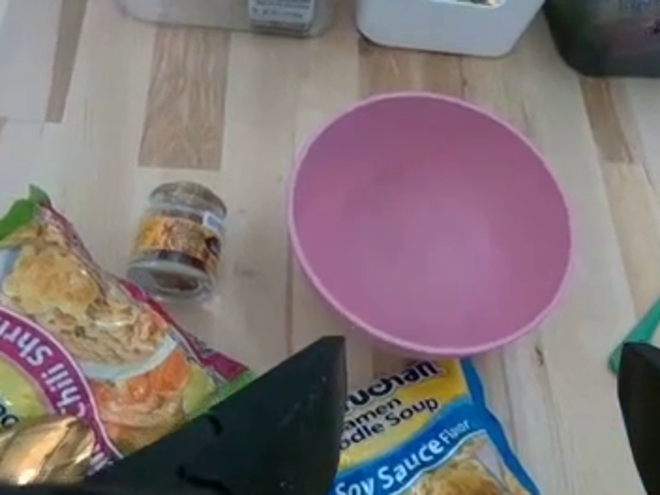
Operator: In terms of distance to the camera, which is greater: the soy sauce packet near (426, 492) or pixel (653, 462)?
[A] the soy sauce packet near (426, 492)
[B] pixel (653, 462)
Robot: A
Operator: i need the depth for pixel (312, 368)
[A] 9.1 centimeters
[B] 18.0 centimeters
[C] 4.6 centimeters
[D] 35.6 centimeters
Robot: A
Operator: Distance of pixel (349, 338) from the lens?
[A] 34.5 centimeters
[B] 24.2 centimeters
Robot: A
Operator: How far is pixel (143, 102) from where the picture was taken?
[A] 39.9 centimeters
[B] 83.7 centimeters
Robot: A
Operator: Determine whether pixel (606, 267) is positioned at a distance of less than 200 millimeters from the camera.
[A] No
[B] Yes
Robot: A
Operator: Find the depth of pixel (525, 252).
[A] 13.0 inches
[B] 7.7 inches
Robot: A
